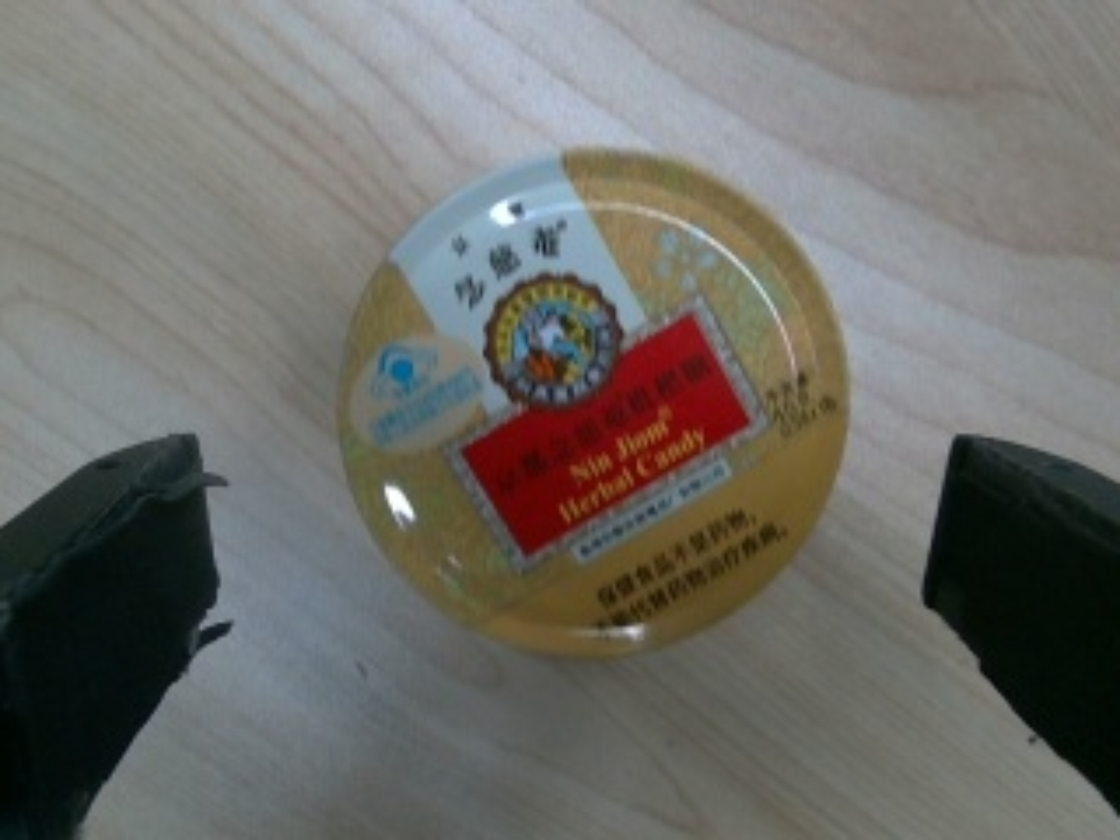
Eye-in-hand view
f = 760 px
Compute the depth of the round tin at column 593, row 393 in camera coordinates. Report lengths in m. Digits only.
0.102
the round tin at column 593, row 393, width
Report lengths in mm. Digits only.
68
